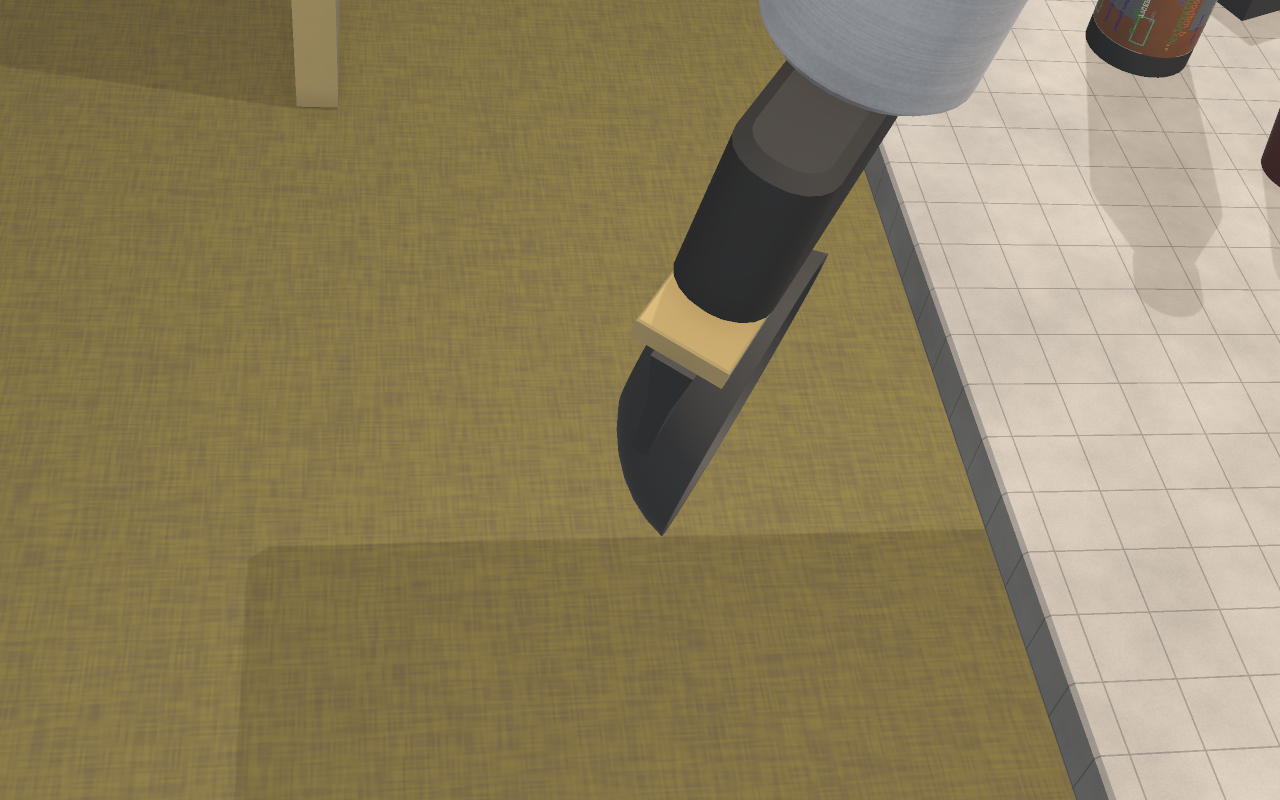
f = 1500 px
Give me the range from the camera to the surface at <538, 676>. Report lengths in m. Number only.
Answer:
1.621
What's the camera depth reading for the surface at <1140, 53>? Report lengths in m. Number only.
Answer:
0.918
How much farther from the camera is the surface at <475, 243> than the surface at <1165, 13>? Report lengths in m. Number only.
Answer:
1.163
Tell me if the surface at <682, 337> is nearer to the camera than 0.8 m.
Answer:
Yes
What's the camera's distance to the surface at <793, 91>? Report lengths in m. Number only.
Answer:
0.315
